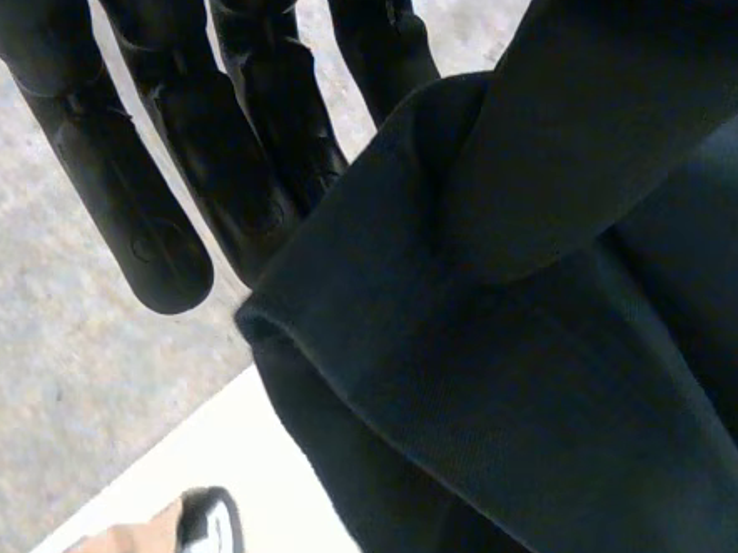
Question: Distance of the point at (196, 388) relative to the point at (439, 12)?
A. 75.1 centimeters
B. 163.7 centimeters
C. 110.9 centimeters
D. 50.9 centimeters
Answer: D

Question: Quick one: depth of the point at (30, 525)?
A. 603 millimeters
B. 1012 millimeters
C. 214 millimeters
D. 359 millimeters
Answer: A

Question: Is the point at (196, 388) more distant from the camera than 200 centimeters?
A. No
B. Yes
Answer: A

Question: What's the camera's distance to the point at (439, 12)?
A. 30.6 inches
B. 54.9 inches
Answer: A

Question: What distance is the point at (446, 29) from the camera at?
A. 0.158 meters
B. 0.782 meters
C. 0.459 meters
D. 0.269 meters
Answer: B

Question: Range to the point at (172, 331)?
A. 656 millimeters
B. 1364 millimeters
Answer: A

